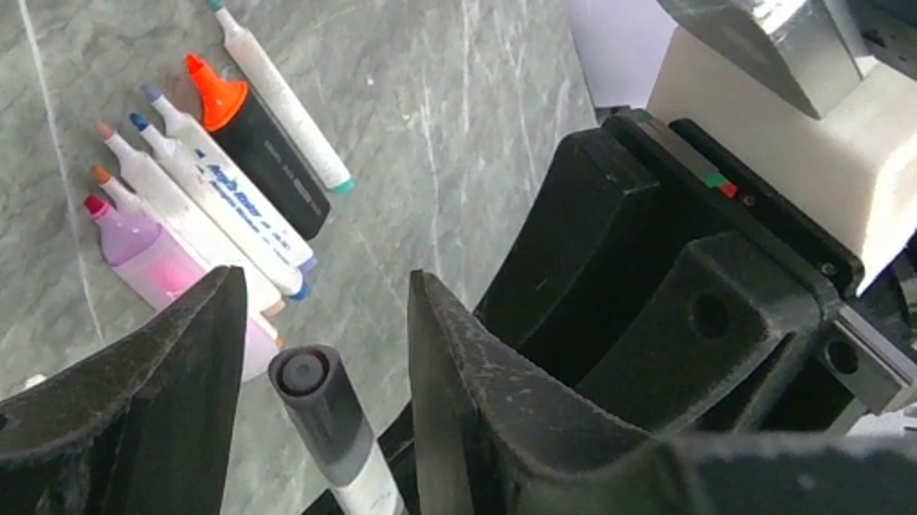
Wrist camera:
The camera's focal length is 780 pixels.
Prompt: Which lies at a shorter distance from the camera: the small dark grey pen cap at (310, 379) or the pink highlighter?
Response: the small dark grey pen cap

